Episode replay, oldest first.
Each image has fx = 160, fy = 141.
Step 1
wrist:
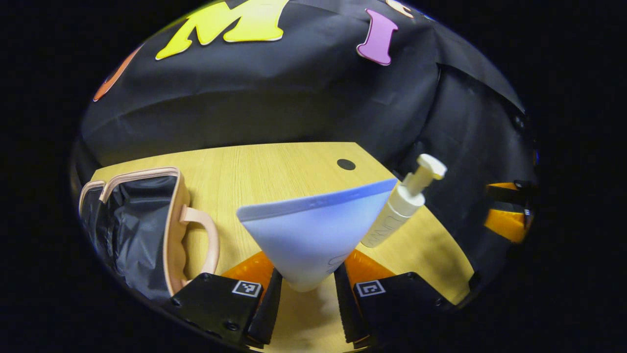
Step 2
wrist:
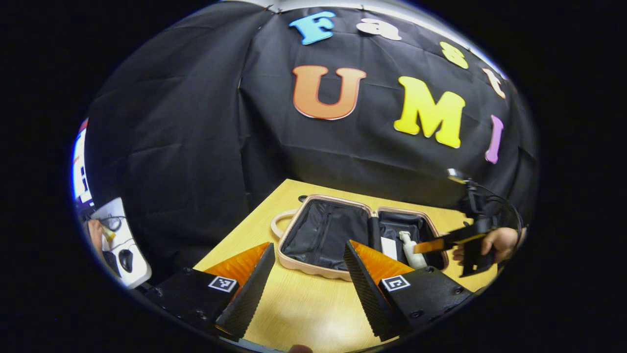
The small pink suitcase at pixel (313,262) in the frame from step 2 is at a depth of 27.1 cm.
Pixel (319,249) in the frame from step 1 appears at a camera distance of 6.9 cm.
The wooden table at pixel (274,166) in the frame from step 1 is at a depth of 34.3 cm.
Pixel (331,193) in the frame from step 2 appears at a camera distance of 64.6 cm.
